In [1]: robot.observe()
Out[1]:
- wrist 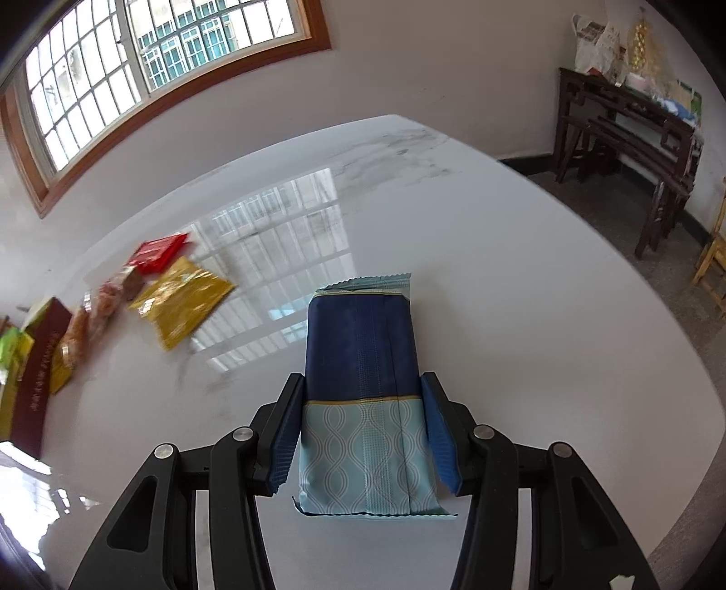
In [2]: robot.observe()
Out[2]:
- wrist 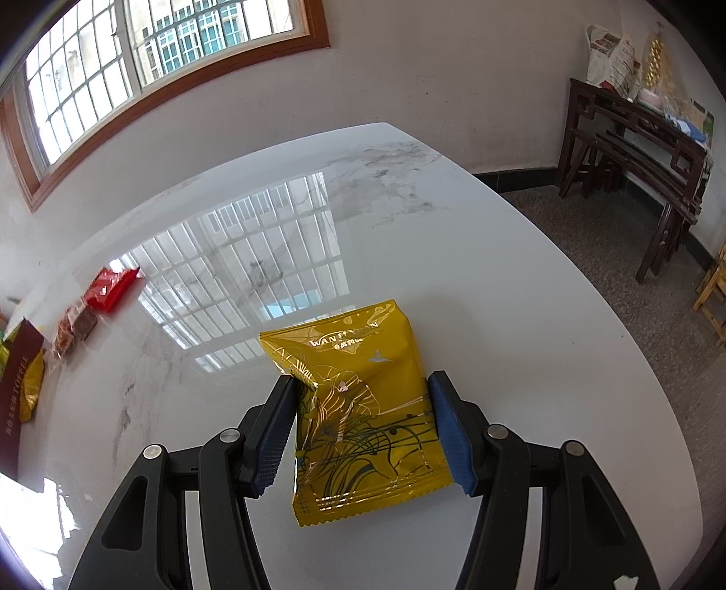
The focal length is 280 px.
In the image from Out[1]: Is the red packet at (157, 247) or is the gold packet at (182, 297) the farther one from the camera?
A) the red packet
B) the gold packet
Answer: A
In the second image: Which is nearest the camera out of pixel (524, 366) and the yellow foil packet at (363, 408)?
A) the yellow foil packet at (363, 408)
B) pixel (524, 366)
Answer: A
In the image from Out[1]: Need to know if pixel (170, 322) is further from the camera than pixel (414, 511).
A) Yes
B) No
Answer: A
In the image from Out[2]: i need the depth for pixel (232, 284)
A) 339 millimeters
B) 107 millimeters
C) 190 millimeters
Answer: C
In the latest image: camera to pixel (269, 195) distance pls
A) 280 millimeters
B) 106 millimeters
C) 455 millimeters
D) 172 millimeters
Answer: A
